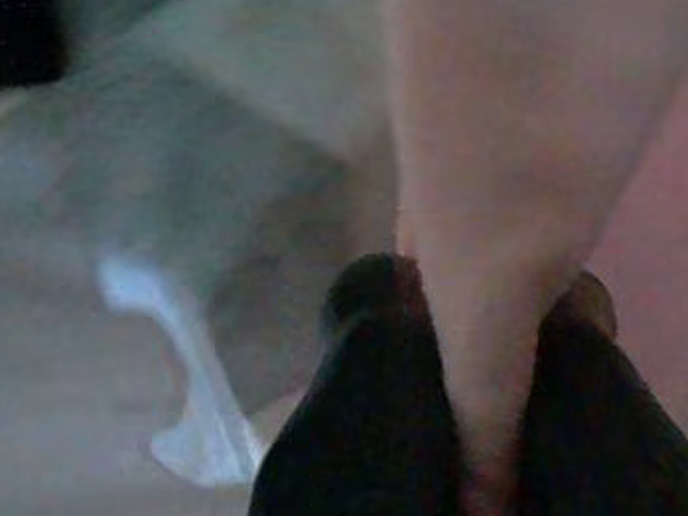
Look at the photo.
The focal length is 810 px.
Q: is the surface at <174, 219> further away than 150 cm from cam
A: No
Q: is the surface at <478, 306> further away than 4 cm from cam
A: Yes
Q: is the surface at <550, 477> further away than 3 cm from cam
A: Yes
